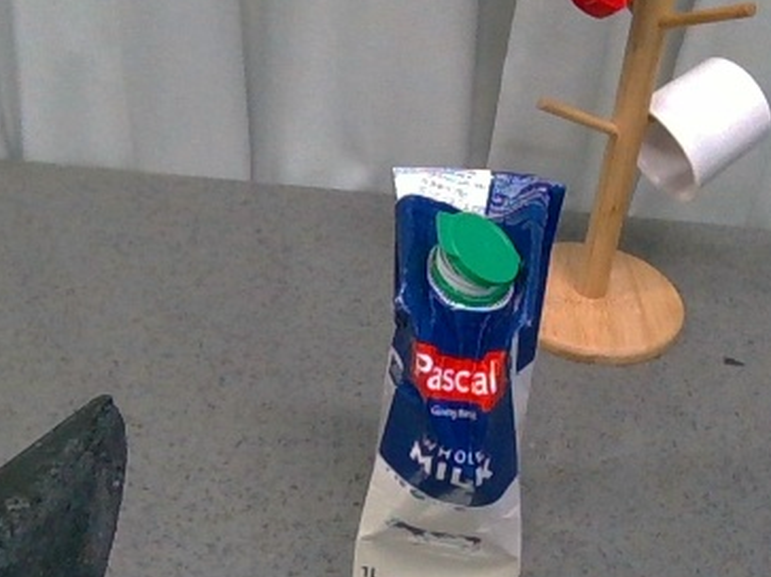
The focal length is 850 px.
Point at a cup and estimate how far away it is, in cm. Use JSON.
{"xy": [708, 113], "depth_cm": 51.6}
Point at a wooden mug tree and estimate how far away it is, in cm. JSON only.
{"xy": [614, 312], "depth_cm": 58.4}
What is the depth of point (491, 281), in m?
0.290
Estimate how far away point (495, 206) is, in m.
0.314
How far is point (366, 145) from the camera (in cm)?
71.0
